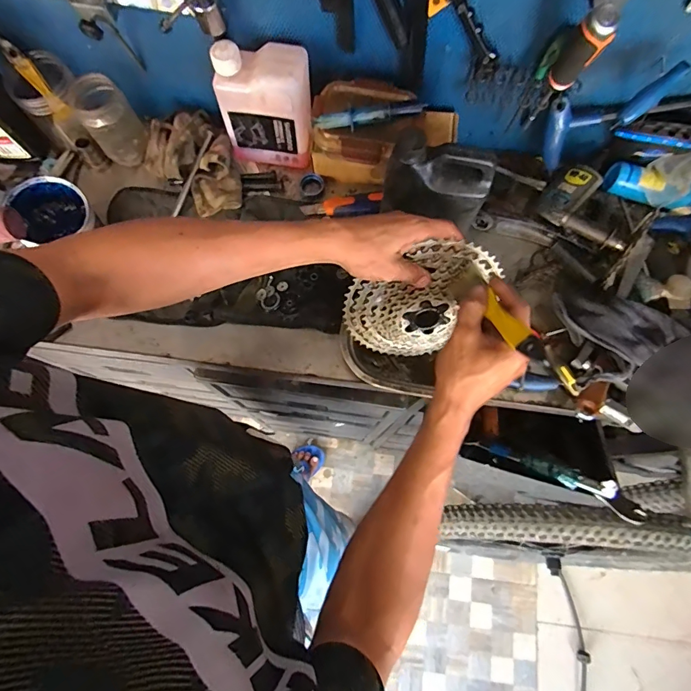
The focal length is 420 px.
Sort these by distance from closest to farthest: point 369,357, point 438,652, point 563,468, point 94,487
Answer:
1. point 94,487
2. point 369,357
3. point 563,468
4. point 438,652

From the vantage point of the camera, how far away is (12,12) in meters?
0.533

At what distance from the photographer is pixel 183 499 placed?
0.315 m

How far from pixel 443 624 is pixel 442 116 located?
1325mm

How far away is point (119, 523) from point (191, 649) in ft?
0.256

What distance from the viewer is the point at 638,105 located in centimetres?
50.0

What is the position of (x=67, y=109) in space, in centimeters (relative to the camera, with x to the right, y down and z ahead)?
(-41.4, -35.1, 62.5)

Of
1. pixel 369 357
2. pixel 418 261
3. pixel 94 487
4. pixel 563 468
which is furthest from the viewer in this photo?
pixel 563 468

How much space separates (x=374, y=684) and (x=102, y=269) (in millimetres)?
382

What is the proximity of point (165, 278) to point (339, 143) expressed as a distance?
12.54 inches

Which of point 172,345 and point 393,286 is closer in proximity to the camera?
point 393,286

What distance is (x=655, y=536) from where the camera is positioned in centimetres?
69.2

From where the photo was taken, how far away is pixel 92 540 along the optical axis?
0.700 ft

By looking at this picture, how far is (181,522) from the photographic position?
30.0 centimetres

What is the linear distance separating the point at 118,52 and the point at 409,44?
0.398 m

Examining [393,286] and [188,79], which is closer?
[393,286]

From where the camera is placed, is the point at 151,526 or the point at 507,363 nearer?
the point at 151,526

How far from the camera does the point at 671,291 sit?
0.583 metres

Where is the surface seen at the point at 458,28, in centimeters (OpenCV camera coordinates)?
(13.8, -39.0, 51.7)

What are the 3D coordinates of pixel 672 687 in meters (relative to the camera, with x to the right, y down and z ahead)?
(0.929, 0.971, 1.194)

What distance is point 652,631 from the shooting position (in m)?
1.212

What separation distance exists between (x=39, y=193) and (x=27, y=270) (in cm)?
37.9

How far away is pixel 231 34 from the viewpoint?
1.740ft
